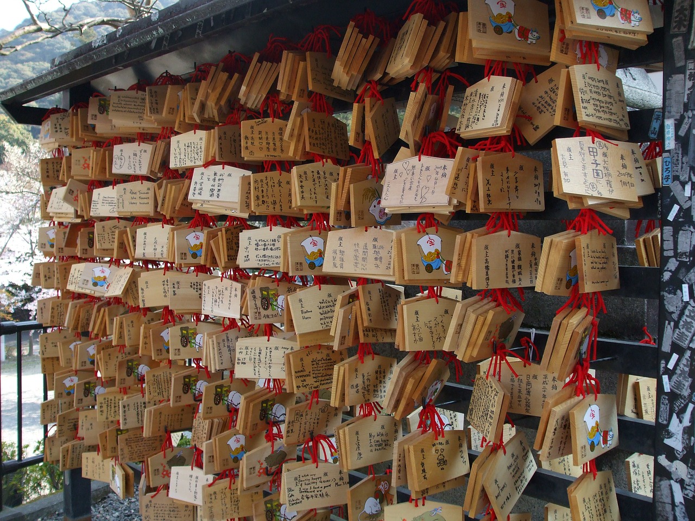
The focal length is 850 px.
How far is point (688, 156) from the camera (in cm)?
134.1
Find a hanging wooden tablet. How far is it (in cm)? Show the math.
Pixel: (600, 100)
Edges: (579, 65), (623, 139)
Apparent size = sqrt((623 - 579)**2 + (139 - 65)**2) = 86 px
True size ~ 14.0 cm
Distance from the camera = focal length * true size / apparent size = 850 * 14.0 / 86 = 138.4 cm
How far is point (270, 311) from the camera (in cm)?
190.9
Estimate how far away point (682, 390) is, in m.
1.364
